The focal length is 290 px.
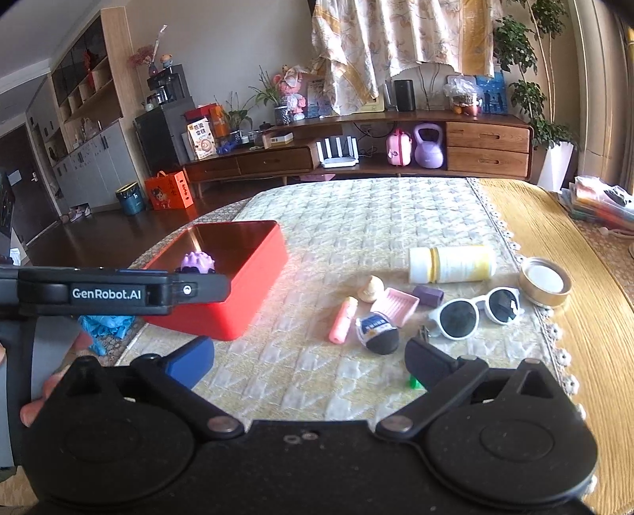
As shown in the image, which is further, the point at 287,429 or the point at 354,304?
the point at 354,304

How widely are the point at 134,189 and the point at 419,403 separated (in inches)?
122.95

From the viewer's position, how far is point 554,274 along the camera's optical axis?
28.1cm

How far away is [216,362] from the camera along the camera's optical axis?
31.2 cm

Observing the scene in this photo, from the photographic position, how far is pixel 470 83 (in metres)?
1.247

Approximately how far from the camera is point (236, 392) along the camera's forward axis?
10.82 inches

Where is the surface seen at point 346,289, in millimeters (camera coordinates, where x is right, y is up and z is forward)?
(45, -24, 373)

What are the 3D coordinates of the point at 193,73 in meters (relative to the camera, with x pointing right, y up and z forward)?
(-1.014, 1.699, 1.983)

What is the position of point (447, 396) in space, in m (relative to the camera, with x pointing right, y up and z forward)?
(0.035, -0.032, 0.065)

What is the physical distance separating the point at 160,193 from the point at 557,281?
268.5cm

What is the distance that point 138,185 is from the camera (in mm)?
2509

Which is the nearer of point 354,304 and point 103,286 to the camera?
point 103,286

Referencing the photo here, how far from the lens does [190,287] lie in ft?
0.536

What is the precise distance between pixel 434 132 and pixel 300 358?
1.627 metres

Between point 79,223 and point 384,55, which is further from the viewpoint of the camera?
point 79,223

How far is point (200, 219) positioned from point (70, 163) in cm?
400.0

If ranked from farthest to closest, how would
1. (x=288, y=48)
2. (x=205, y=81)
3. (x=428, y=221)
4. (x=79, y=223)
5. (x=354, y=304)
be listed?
(x=79, y=223) → (x=205, y=81) → (x=288, y=48) → (x=428, y=221) → (x=354, y=304)

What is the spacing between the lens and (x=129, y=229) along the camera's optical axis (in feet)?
7.359

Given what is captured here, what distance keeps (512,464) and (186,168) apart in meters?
2.577

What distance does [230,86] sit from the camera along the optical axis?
196.6cm

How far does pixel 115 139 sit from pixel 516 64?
133.91 inches

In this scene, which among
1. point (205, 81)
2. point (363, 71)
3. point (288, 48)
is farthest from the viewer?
point (205, 81)

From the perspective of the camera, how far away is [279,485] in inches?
1.58
